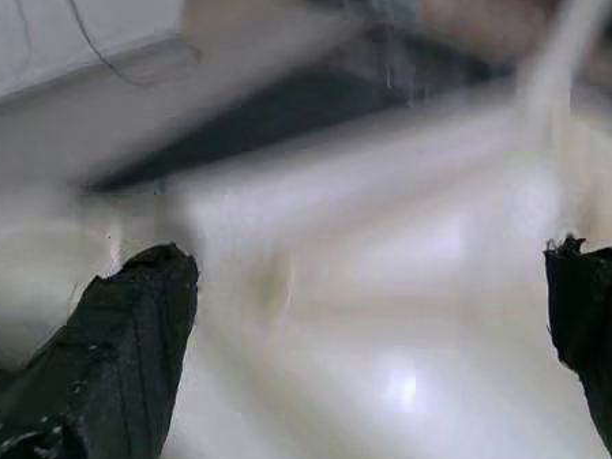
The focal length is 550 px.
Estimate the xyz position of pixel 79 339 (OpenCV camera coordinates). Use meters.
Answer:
(-0.029, 0.014, 0.071)

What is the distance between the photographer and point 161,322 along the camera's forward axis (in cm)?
8.7

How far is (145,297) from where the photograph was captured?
81mm

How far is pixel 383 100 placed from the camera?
46.6 centimetres

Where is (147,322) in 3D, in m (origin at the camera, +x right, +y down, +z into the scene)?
(-0.023, 0.013, 0.081)

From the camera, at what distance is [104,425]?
0.067m

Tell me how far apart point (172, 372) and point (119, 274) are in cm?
1.8

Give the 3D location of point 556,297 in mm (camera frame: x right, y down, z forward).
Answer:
(45, 12, 97)

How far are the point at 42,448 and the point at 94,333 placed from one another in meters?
0.016

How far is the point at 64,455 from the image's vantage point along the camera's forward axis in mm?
61

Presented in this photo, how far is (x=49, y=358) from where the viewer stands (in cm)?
6.9

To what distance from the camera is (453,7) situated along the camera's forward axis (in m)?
0.885

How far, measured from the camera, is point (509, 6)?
0.867 m

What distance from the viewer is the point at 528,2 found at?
2.800ft
